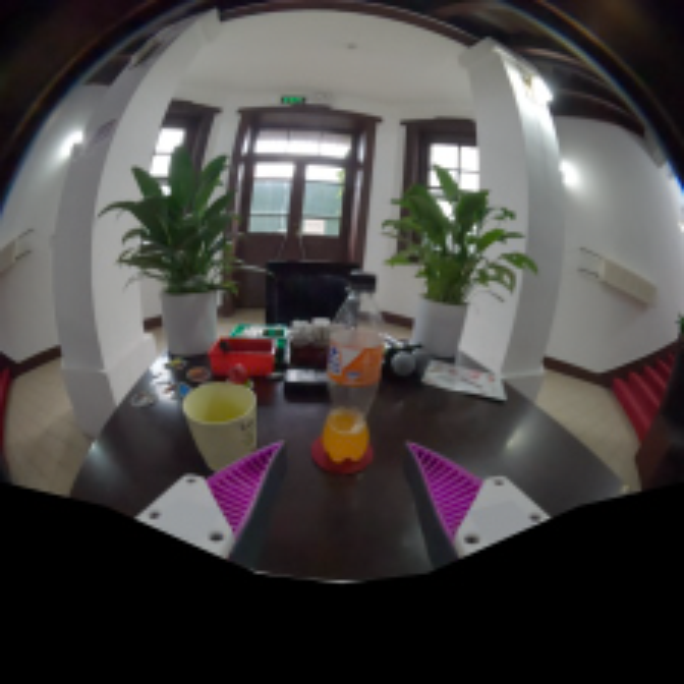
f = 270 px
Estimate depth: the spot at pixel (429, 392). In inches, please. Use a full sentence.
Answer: The range from the camera to the spot at pixel (429, 392) is 21.7 in.
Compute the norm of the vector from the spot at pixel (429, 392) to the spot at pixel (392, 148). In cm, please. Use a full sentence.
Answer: Measured in 3D, the distance from the spot at pixel (429, 392) to the spot at pixel (392, 148) is 371.2 cm.
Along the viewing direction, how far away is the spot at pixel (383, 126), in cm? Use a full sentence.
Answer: Looking through the camera, the spot at pixel (383, 126) is about 281.0 cm away.
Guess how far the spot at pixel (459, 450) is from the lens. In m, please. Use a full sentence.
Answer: Relative to the camera, the spot at pixel (459, 450) sits at a depth of 0.371 m.
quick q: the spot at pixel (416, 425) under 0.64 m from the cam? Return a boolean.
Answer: True
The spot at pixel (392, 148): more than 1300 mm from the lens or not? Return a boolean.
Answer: True
